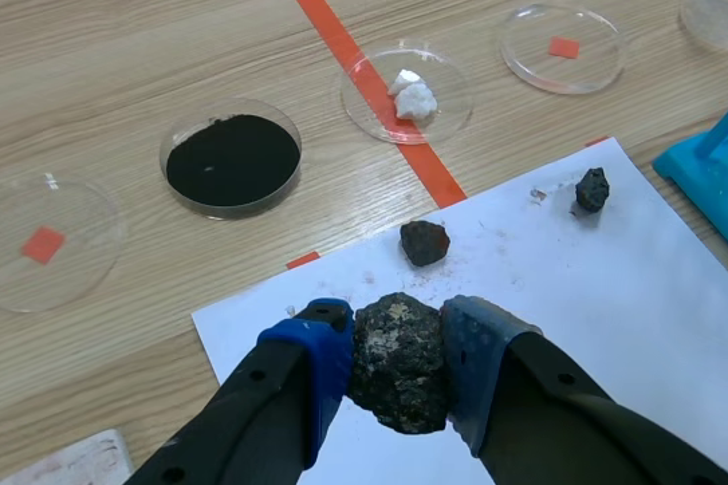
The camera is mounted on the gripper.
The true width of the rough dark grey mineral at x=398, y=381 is 2.2 centimetres.
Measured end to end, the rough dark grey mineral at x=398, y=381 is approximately 3.6 centimetres.
